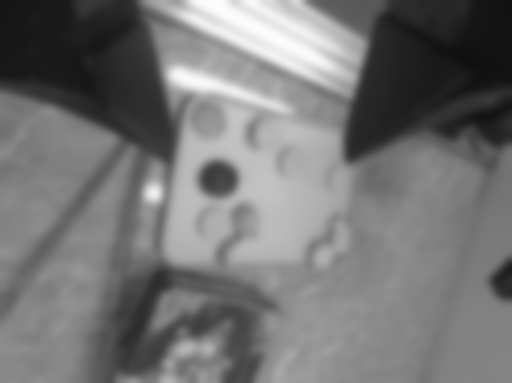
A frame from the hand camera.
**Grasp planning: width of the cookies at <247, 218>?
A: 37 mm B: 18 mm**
A

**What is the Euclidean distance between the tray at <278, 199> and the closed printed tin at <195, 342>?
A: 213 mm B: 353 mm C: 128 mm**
A

